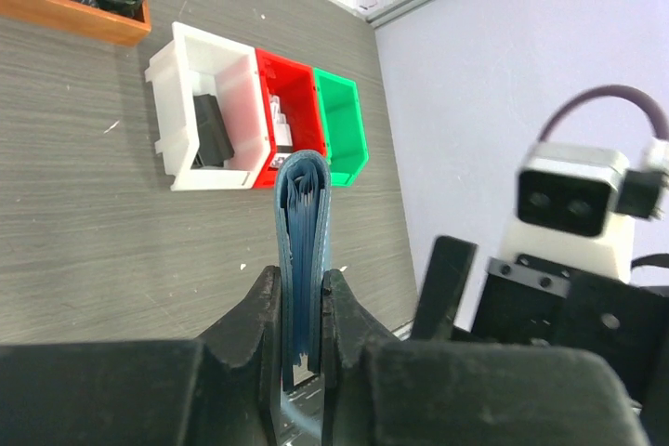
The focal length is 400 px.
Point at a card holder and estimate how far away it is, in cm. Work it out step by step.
Position in the image: (305, 232)
Edge pixels: (302, 150), (302, 355)
Size in the image = 355 − 150 = 205 px
True size ≈ 6.6 cm
Depth = focal length × true size ÷ size in the image = 400 × 6.6 ÷ 205 = 12.9 cm
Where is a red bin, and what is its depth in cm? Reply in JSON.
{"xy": [289, 102], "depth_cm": 64.1}
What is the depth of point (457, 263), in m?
0.21
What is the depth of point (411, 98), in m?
0.95
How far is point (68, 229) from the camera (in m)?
0.40
